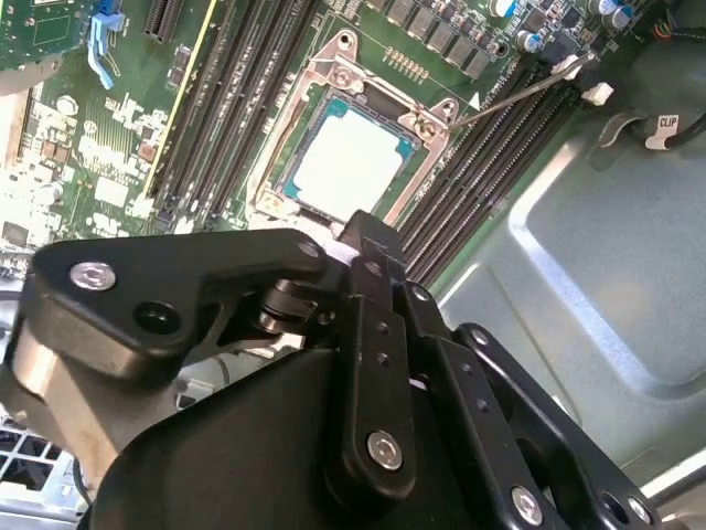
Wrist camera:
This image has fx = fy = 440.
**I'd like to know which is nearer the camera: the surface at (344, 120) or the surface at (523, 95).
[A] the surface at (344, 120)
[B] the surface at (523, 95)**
B

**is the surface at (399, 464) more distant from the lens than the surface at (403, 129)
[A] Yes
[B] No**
B

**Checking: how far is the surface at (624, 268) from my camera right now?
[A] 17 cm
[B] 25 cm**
A

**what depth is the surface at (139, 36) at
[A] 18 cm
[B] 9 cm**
A

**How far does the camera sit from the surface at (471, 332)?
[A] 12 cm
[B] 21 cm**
A

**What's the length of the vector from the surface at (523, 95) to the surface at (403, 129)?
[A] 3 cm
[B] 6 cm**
B

